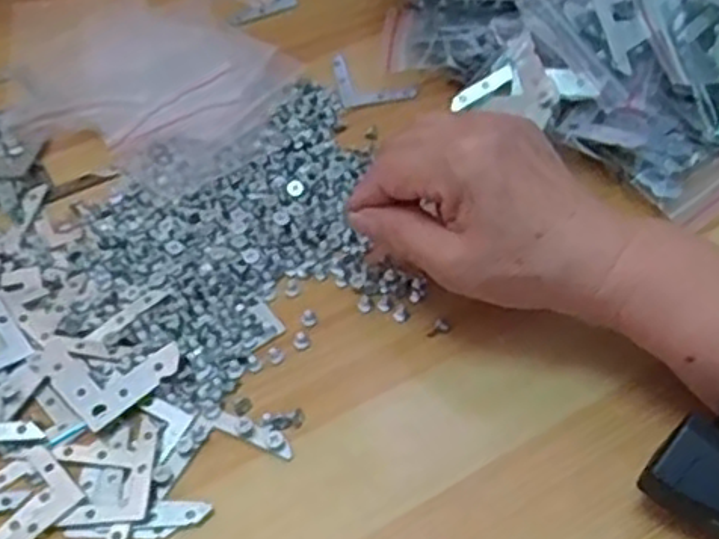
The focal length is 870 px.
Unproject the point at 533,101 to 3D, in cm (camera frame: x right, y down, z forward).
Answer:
(8.8, -8.3, 43.2)

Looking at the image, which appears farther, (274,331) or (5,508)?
(274,331)

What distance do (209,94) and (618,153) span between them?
20.9 centimetres

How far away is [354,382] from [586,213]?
0.123 m

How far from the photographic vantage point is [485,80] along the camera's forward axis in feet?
1.499

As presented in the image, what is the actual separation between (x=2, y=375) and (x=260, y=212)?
0.131 m

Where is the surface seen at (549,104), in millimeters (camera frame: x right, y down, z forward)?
(96, -82, 430)

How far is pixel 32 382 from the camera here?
383 millimetres

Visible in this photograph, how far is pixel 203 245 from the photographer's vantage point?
0.419 meters

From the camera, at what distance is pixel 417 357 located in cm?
37.9

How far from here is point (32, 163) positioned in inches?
18.34

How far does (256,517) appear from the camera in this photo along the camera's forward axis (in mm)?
340

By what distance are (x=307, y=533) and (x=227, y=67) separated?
0.253 m

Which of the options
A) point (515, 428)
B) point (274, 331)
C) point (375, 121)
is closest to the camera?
point (515, 428)

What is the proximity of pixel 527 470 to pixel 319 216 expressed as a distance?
0.161 m

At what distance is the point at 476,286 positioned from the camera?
335mm

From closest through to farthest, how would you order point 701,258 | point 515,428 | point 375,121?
point 701,258
point 515,428
point 375,121

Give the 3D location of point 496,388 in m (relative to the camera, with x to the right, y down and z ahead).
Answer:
(0.059, 0.051, 0.361)

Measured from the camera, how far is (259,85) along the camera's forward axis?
0.475 metres

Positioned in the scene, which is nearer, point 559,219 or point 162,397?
point 559,219

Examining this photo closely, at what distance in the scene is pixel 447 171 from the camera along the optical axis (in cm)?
32.5

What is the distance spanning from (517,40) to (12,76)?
265mm

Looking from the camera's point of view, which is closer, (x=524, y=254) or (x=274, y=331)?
(x=524, y=254)
